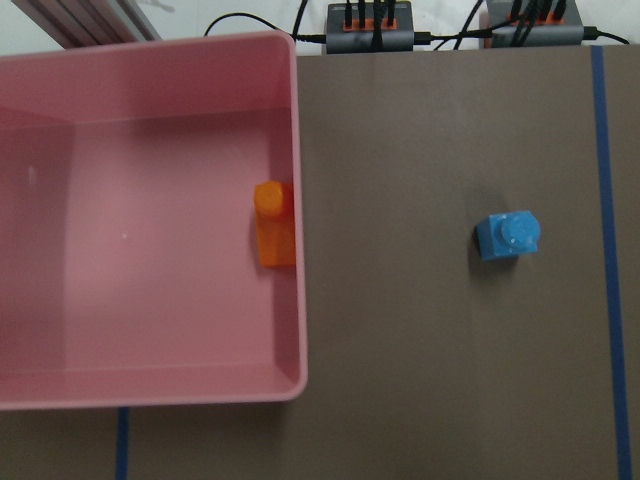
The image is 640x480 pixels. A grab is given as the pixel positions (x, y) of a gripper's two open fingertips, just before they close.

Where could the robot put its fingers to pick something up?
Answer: [[463, 202], [554, 266]]

